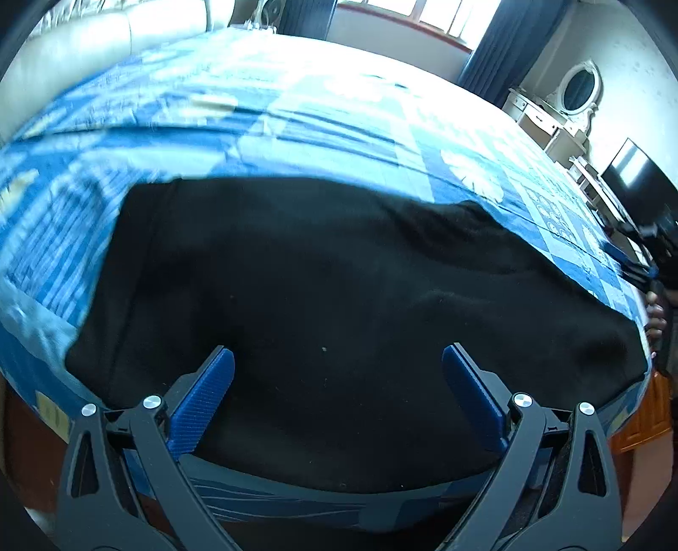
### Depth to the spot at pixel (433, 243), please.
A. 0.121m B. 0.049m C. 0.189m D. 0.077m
C. 0.189m

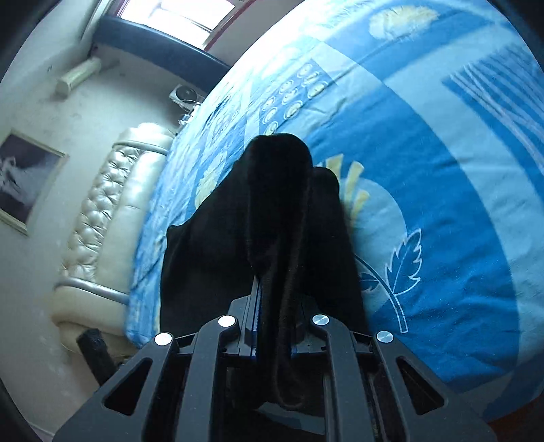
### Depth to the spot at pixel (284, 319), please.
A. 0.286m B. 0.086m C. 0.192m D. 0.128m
B. 0.086m

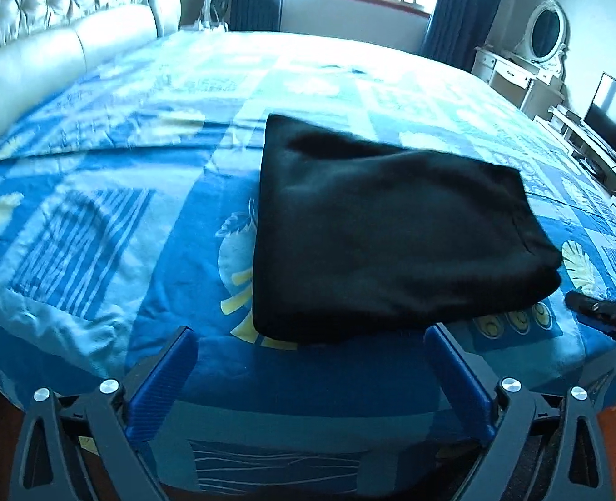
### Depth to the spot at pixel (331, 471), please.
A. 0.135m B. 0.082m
A. 0.135m

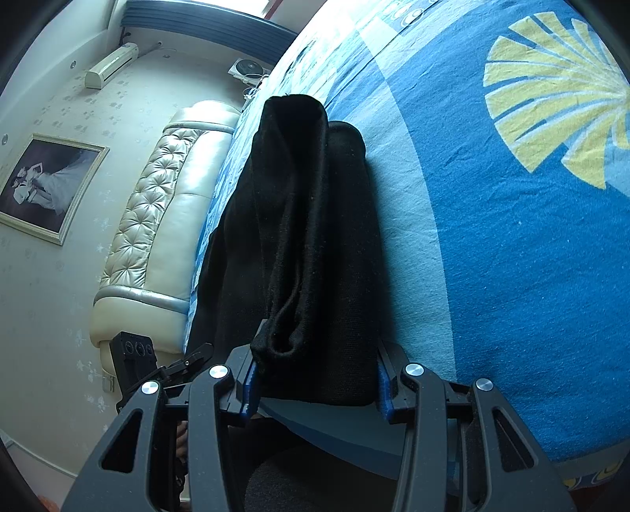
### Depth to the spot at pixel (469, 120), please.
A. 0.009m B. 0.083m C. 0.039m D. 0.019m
B. 0.083m

